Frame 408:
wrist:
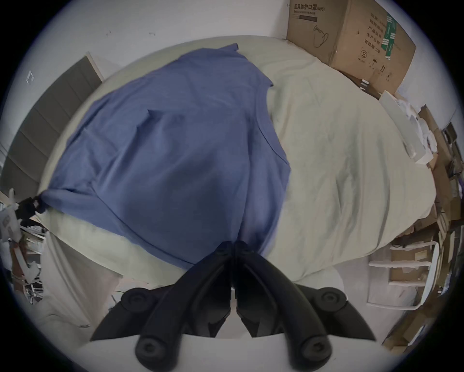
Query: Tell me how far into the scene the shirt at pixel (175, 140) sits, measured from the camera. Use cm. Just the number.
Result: 15.9
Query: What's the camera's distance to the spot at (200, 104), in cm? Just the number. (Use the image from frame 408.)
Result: 18.6
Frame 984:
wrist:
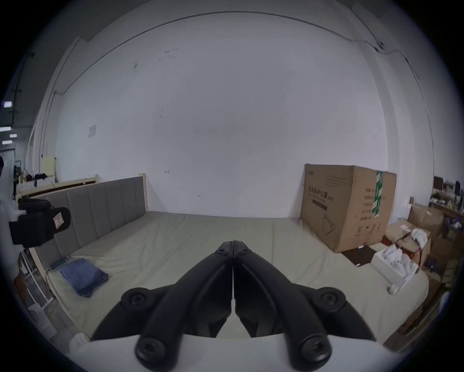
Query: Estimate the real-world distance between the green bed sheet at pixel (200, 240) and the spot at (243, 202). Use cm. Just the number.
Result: 54.5
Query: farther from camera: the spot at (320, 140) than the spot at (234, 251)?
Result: yes
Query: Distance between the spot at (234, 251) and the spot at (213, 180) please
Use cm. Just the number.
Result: 110.0
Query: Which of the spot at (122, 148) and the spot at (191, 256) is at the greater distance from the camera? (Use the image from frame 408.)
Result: spot at (122, 148)
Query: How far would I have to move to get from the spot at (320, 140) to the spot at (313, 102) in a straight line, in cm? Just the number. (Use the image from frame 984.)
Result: 37.9
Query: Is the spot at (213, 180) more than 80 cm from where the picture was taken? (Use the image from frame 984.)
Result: yes
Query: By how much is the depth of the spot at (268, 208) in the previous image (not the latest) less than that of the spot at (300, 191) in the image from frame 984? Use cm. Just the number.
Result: 102.1
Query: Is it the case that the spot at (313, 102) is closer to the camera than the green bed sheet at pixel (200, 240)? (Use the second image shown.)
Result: no
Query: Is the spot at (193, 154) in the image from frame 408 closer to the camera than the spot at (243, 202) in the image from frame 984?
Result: yes
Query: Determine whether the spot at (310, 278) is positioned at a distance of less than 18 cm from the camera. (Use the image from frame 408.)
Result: yes
